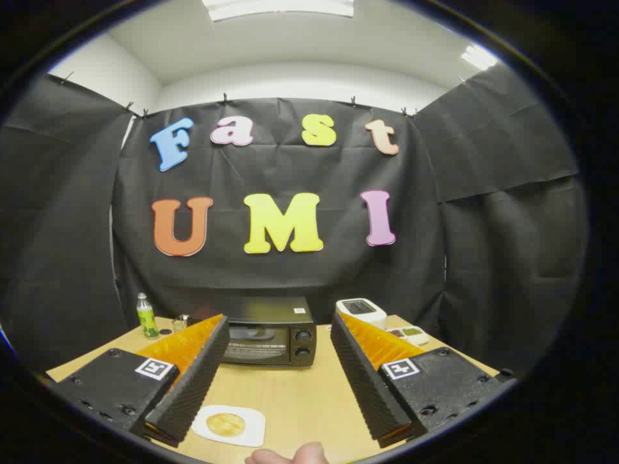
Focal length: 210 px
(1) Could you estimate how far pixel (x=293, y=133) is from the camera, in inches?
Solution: 39.7 in.
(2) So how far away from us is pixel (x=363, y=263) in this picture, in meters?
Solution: 0.935 m.
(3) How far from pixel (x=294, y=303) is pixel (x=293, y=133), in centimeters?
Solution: 94.2 cm.
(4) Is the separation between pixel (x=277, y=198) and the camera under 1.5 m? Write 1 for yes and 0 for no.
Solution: 1
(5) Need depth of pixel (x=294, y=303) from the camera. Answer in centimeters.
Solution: 59.7 cm.
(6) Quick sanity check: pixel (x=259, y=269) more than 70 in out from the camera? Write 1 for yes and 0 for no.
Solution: 0
